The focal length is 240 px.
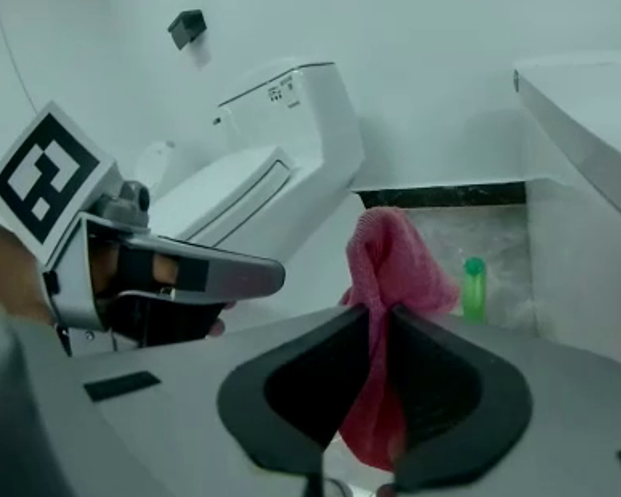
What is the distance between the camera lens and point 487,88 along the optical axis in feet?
1.499

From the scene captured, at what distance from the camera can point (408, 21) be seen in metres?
0.451

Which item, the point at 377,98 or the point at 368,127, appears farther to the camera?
the point at 368,127

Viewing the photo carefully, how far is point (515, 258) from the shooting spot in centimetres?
51.1

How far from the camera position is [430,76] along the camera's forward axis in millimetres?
526

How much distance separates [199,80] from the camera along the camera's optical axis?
108.2 cm

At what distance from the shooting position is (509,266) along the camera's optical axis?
20.05 inches

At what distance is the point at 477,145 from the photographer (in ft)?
1.922

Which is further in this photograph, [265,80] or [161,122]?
[161,122]

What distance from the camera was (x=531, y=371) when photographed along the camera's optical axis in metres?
0.045

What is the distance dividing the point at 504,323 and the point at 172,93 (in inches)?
74.58

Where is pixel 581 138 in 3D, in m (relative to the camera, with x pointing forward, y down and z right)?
(0.101, -0.079, 0.211)

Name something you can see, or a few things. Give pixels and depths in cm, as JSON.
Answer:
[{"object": "pink cloth", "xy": [387, 254], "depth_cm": 10.7}]

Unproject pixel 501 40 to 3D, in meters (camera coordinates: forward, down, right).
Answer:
(0.346, -0.529, 0.465)

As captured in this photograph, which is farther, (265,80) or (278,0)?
(278,0)

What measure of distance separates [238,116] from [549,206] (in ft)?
2.544

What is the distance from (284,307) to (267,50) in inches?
35.53

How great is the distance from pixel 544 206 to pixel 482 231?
1.290 ft
